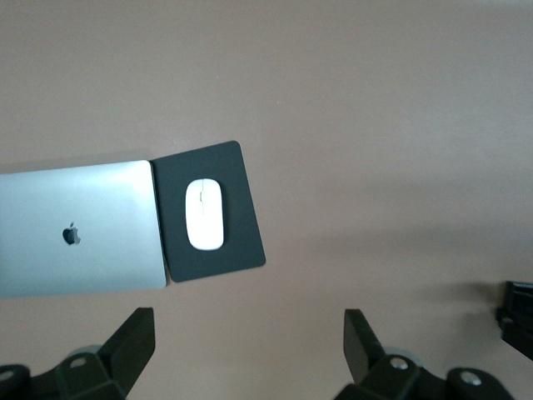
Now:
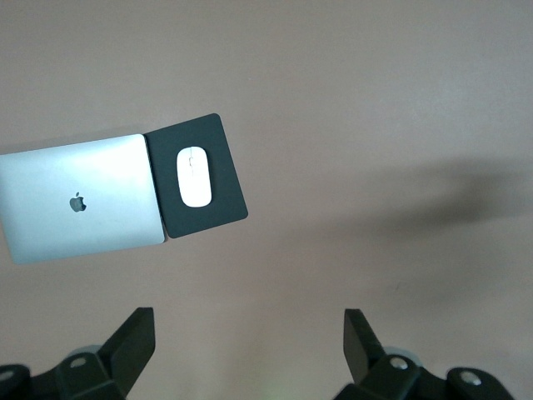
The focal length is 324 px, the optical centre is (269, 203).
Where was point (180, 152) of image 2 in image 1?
[190, 184]
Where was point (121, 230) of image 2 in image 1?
[117, 269]
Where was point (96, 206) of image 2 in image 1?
[91, 239]
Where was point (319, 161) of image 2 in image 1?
[356, 204]
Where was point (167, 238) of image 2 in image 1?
[170, 282]
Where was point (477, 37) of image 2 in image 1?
out of view
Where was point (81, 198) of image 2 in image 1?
[75, 230]
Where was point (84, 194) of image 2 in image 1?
[79, 225]
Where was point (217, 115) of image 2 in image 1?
[237, 143]
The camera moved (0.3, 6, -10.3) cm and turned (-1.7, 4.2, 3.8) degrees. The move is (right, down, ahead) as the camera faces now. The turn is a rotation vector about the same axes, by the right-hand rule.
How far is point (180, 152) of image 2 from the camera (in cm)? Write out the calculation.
Match in image 1: (190, 184)
Lens distortion: small
Corrected for the turn = (190, 184) rotated by (1.7, -4.2, -3.8) degrees = (163, 180)
Shift in y = 180 − 152 = 28 px
Pixels from centre = 180 − 203 = -23 px
Depth = (focal length × move down − pixels from centre × move ahead) / shift = (324 × 6 − (-23) × (-10.3)) / 28 = (1944 − 236.9) / 28 = 1707.1 / 28 = 61.0 cm
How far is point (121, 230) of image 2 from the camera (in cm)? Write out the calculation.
Match in image 1: (117, 269)
Lens distortion: small
Corrected for the turn = (117, 269) rotated by (1.7, -4.2, -3.8) degrees = (93, 272)
Shift in y = 272 − 230 = 42 px
Pixels from centre = 272 − 203 = 69 px
Depth = (focal length × move down − pixels from centre × move ahead) / shift = (324 × 6 − 69 × (-10.3)) / 42 = (1944 − (-710.7)) / 42 = 2654.7 / 42 = 63.2 cm
